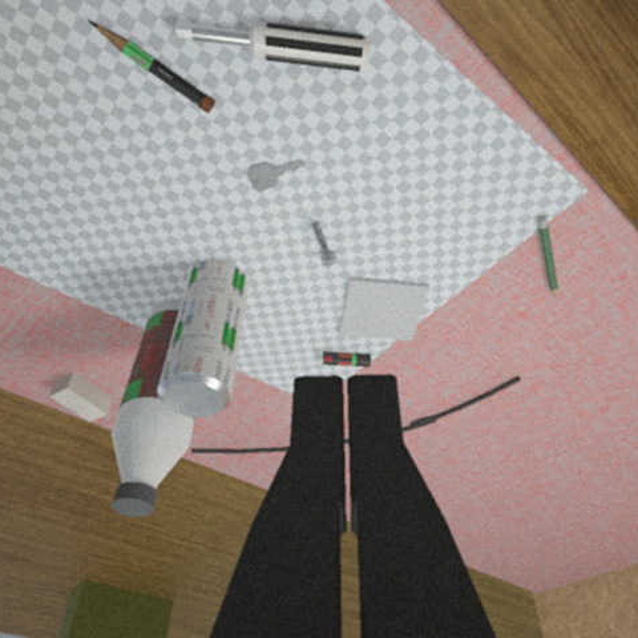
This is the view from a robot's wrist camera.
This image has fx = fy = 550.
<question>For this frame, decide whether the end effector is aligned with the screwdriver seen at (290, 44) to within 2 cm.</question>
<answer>No</answer>
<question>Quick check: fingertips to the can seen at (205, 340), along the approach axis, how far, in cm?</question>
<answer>21.6 cm</answer>
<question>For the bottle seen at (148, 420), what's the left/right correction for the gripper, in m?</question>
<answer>Left by 0.147 m</answer>
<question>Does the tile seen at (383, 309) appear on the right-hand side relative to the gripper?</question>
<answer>Yes</answer>
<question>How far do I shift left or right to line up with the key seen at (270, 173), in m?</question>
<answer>Left by 0.051 m</answer>
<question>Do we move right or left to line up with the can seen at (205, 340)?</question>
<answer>Left</answer>
